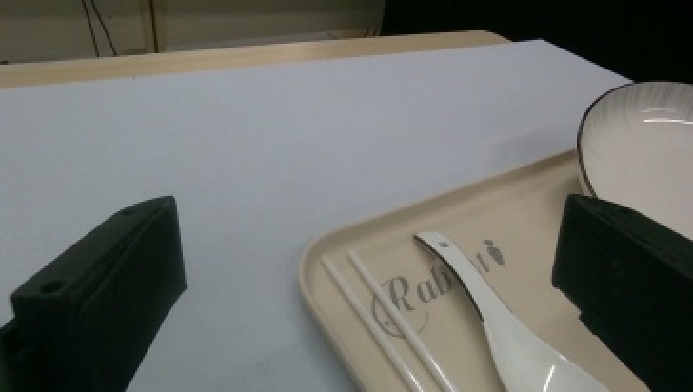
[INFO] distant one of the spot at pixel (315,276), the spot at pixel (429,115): The spot at pixel (429,115).
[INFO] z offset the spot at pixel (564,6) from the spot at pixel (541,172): 71.2 cm.
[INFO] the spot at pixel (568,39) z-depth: 104.8 cm.
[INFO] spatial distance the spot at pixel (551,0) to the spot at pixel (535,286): 109.0 cm.
